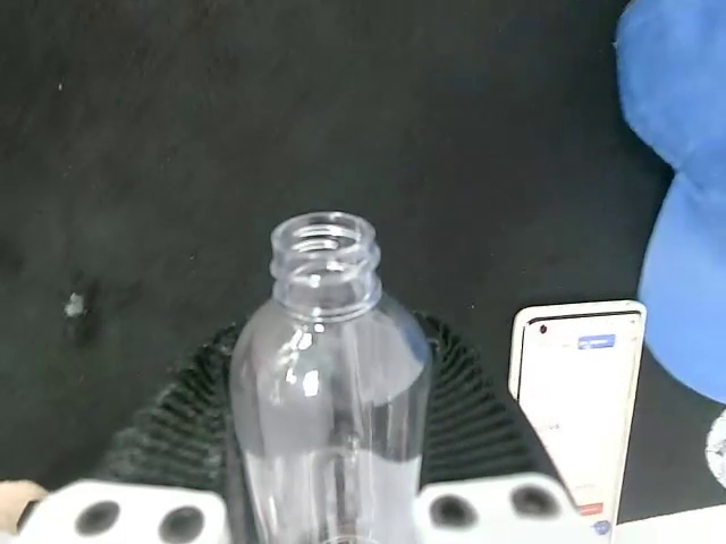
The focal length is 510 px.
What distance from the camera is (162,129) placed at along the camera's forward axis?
20.7cm

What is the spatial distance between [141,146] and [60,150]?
0.029m

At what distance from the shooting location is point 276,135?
217 mm

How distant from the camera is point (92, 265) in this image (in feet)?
0.696

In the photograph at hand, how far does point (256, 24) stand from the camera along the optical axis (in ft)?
0.677

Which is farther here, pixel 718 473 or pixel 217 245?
pixel 718 473

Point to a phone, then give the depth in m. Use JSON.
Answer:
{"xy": [573, 409], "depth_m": 0.281}

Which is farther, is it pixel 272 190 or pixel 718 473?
pixel 718 473

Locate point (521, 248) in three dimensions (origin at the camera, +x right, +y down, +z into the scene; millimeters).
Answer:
(82, -10, 253)

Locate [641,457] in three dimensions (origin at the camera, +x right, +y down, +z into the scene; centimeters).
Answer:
(16.7, 10.9, 30.1)

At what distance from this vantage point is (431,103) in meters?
0.229

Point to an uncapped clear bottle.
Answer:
[323, 266]

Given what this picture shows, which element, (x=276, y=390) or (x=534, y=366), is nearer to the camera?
(x=276, y=390)

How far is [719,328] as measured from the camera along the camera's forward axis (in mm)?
290

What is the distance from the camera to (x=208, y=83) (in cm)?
20.7

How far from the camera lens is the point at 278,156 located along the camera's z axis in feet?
0.719

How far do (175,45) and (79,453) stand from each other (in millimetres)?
178

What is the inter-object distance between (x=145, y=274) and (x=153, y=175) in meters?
0.042
